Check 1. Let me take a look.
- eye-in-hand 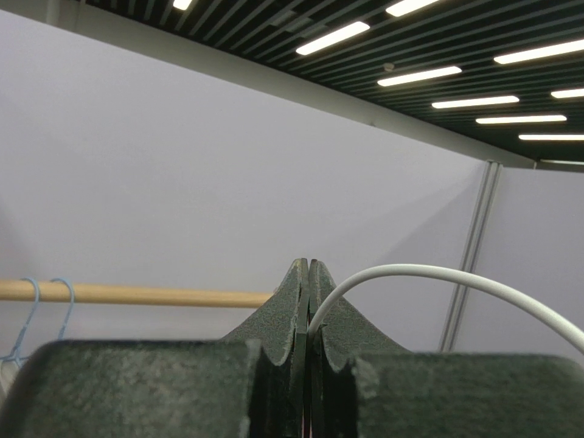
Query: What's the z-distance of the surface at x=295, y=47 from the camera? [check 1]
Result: 332.2 cm
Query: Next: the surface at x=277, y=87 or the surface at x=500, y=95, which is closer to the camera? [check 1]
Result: The surface at x=500, y=95
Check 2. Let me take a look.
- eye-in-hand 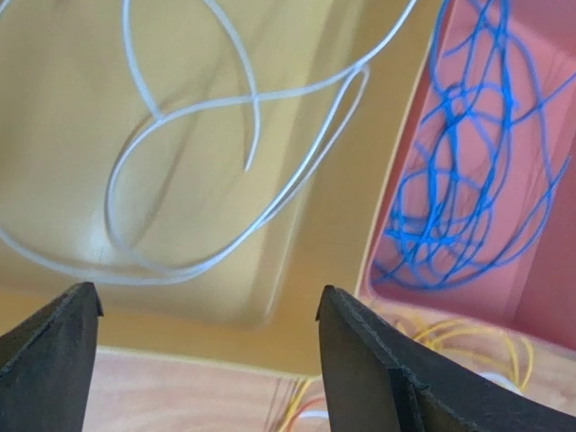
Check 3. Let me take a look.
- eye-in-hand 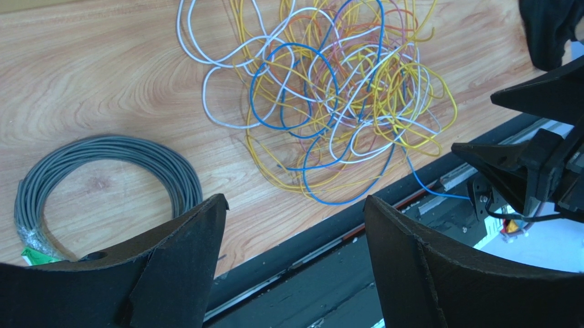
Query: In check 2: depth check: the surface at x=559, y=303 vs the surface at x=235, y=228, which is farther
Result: The surface at x=559, y=303
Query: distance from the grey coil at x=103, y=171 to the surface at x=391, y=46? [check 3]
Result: 31.1 cm
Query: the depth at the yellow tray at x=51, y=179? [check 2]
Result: 25.4 cm
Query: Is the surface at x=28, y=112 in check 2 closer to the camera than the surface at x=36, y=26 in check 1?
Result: Yep
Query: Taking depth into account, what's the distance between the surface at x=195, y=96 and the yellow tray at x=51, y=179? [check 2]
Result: 7.7 cm
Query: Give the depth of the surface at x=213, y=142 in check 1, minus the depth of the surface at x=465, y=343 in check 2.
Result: 31.1 cm
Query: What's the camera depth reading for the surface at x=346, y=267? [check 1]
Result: 90.6 cm
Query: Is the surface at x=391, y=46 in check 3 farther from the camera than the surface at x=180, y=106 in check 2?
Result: Yep
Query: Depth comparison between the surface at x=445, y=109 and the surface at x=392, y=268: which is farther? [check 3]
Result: The surface at x=445, y=109
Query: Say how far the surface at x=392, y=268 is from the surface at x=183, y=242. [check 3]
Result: 7.3 cm
